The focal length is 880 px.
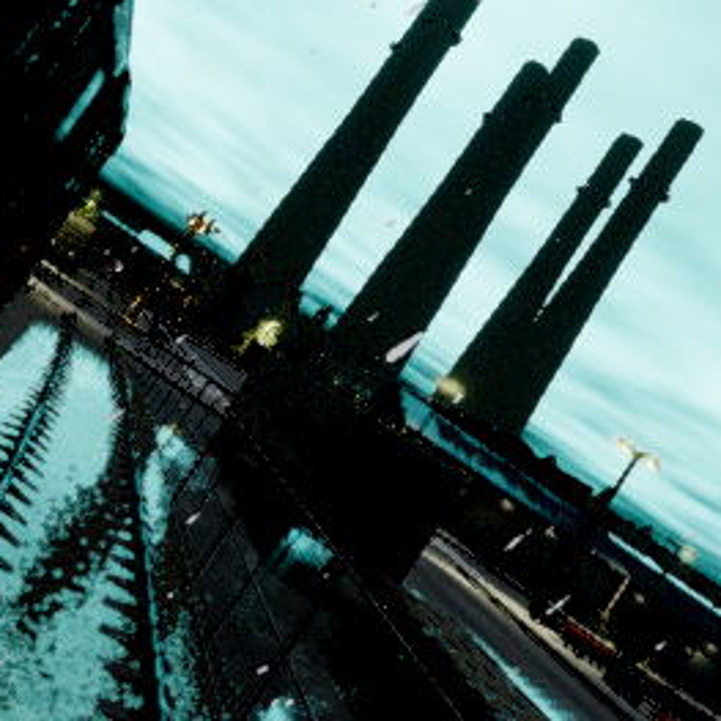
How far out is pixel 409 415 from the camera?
75.7 metres

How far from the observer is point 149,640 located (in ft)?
29.9

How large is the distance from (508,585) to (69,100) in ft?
211

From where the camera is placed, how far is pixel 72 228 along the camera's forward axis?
63.1 metres

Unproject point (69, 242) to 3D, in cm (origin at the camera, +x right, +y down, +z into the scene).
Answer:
(-2196, -889, 6320)

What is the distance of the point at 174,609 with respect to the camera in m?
11.0

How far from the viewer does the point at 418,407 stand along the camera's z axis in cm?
7865

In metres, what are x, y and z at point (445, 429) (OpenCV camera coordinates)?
(6.89, 5.68, 79.01)

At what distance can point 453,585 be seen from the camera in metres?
40.5

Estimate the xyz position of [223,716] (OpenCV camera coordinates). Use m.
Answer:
(-1.46, 3.64, 9.27)

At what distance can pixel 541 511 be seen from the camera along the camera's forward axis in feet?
259

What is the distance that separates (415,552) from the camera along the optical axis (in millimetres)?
19693

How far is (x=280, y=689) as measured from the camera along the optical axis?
1199cm
